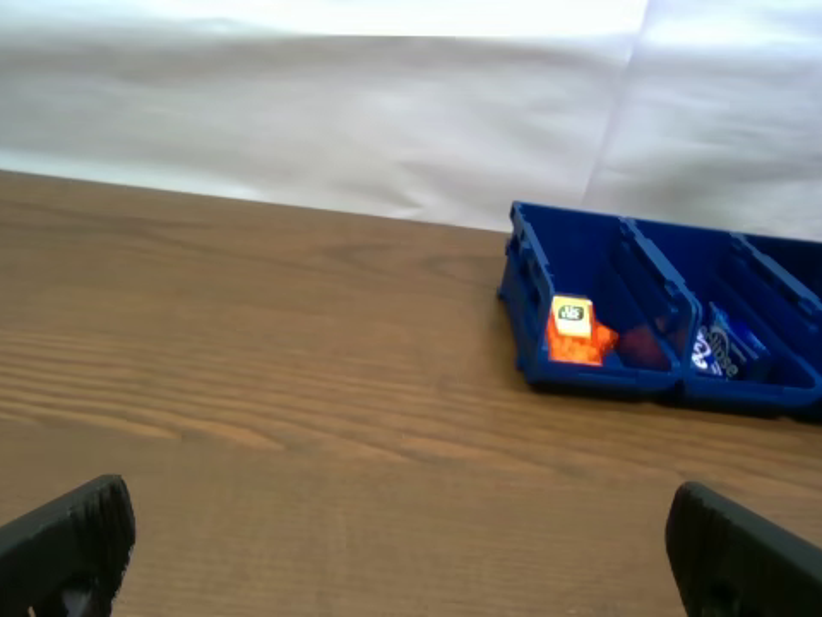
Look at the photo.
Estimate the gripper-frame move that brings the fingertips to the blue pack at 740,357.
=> Move 24.2 centimetres to the right, 14.0 centimetres down and 29.6 centimetres forward.
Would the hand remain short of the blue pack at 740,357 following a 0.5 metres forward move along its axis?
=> No.
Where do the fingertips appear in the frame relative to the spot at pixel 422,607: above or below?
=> The fingertips appear above the spot at pixel 422,607 in the frame.
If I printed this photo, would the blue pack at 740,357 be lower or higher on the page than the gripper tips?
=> The blue pack at 740,357 is higher in the photo.
